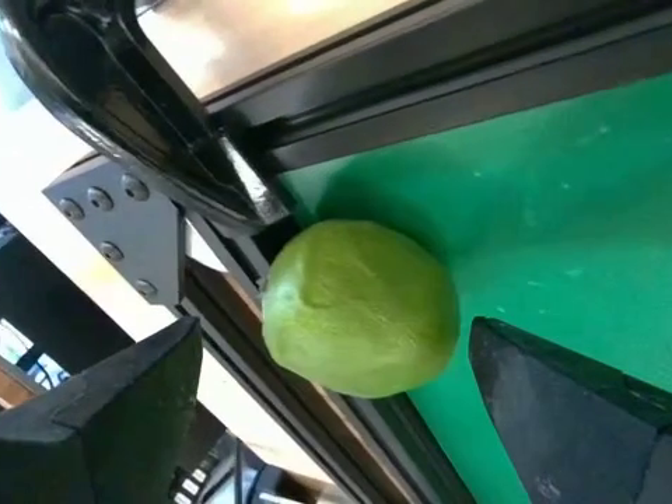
(1) Move the end effector until it points at the dark table-edge rail — how far in each direction, sideways and vertical (m)?
Solution: 0.005 m to the left, then 0.047 m up.
(2) Next target the small round yellow-green fruit: what gripper-frame move gets the fingertips there (m)?
Solution: 0.005 m to the right, then 0.009 m up, then 0.004 m back.
